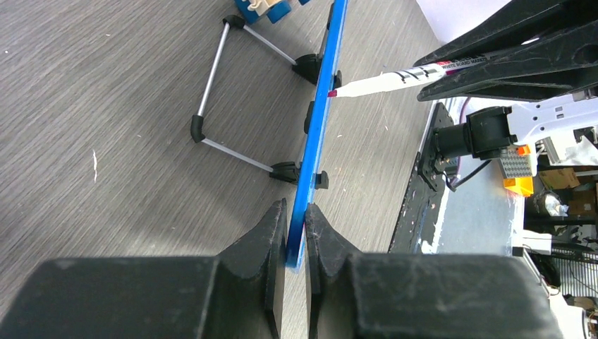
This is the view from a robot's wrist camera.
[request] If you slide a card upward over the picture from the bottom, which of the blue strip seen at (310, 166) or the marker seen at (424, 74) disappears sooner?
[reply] The blue strip
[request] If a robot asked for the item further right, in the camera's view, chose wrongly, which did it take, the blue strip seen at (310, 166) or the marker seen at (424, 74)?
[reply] The blue strip
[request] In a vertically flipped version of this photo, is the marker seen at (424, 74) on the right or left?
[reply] Right
